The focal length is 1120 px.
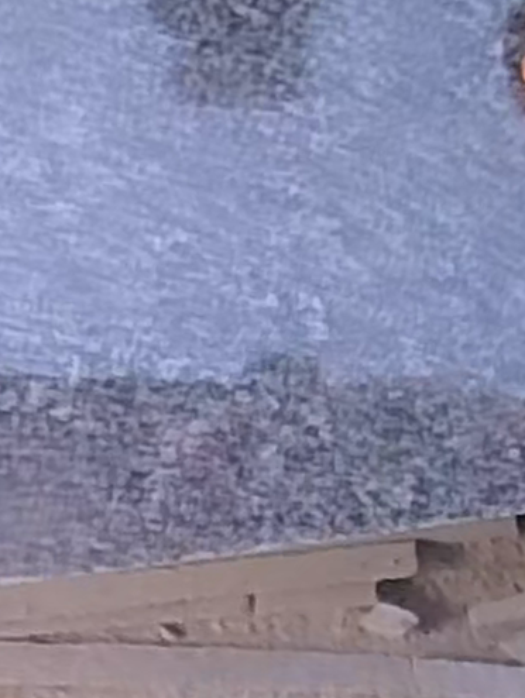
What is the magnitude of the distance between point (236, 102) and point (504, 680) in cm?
35.8

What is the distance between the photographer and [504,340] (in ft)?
0.877

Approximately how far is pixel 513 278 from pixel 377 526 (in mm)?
67

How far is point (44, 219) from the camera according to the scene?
0.272 m

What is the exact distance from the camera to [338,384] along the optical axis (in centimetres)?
26.8

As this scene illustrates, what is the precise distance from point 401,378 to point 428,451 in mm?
19

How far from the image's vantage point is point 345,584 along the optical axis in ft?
1.725

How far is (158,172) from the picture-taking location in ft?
0.894

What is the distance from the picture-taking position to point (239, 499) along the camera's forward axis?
10.48 inches

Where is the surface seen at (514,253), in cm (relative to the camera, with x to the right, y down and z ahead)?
(6.0, -2.3, 26.9)

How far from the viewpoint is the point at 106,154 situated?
27.3 centimetres

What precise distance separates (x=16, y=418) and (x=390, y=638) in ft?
1.022

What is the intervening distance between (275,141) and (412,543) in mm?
295

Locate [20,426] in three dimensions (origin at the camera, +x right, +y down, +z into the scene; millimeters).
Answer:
(-58, 19, 268)

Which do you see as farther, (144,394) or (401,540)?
(401,540)

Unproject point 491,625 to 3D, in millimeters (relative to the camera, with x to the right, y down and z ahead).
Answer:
(109, 131, 528)

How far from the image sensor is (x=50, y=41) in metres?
0.276

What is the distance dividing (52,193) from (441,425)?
0.356ft

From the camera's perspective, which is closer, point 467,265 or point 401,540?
point 467,265

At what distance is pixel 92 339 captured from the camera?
0.270 meters
